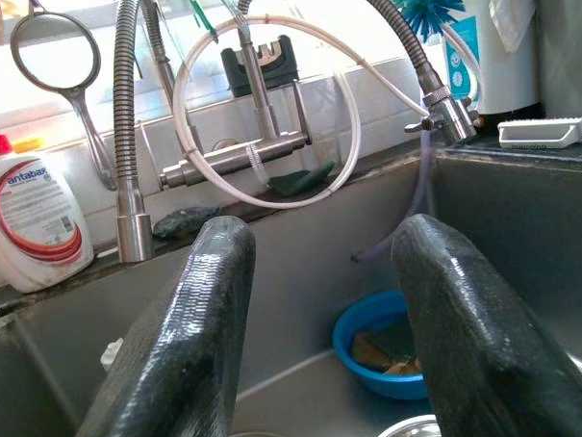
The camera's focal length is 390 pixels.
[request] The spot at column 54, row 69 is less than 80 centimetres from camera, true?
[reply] yes
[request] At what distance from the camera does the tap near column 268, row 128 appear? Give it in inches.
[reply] approximately 17.7 inches
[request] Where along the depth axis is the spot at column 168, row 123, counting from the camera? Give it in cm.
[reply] approximately 42.7 centimetres
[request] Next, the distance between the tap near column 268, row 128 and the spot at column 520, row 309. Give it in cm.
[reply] approximately 41.1 centimetres
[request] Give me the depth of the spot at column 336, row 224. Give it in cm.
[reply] approximately 48.2 centimetres
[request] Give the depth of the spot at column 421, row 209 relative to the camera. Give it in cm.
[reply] approximately 52.3 centimetres
